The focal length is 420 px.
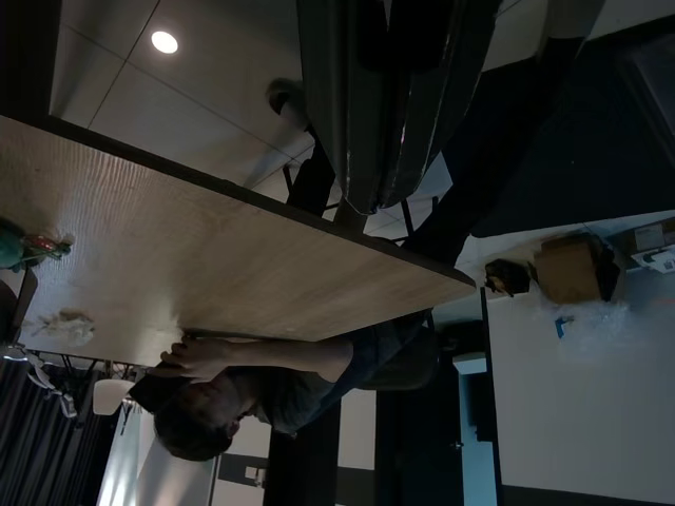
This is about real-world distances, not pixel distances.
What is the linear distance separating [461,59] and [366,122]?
18 mm

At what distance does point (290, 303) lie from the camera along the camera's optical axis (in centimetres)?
64.7

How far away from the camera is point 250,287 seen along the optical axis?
0.592m

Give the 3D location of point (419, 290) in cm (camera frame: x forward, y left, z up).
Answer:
(56.8, -10.9, -4.1)

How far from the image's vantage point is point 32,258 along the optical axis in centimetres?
51.1

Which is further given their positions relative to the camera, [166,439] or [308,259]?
[166,439]

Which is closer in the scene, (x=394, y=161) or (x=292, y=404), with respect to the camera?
(x=394, y=161)

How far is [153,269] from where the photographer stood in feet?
1.796

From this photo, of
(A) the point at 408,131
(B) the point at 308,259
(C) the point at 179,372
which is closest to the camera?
(A) the point at 408,131

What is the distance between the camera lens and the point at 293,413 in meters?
1.019

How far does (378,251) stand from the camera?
1.509 feet

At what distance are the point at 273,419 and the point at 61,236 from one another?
737 millimetres

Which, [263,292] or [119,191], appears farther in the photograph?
[263,292]

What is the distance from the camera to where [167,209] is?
1.300 ft

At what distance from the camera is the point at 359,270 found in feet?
1.684

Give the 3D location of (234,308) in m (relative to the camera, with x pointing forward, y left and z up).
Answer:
(0.699, 0.170, -0.080)

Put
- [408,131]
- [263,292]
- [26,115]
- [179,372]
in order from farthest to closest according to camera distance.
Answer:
[179,372] → [263,292] → [26,115] → [408,131]

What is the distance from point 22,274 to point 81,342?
518 mm

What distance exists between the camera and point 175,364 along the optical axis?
85.6 centimetres

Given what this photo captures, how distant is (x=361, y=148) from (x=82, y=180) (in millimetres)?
358

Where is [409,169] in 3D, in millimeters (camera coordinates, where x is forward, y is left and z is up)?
(86, -15, 18)

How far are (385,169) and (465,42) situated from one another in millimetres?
27

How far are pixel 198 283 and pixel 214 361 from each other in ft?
1.057
